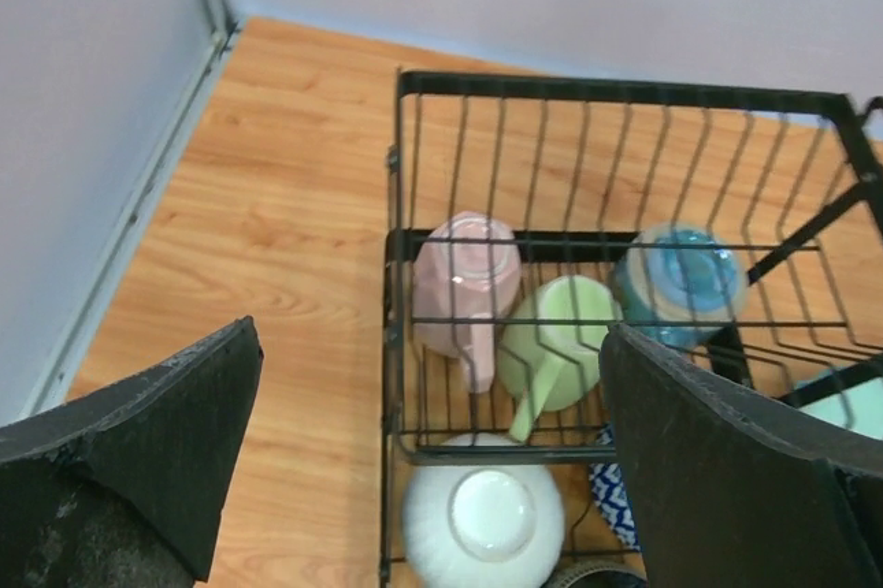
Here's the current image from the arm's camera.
Looking at the image, the white bowl near (482,520) is positioned relative to the green mug near (546,352) in this vertical direction: down.
The sideways direction that takes the gripper toward the blue-patterned bowl near (607,486) is right.
The side of the image the blue-patterned bowl near (607,486) must move toward to reach the pink mug near (466,274) is the left.
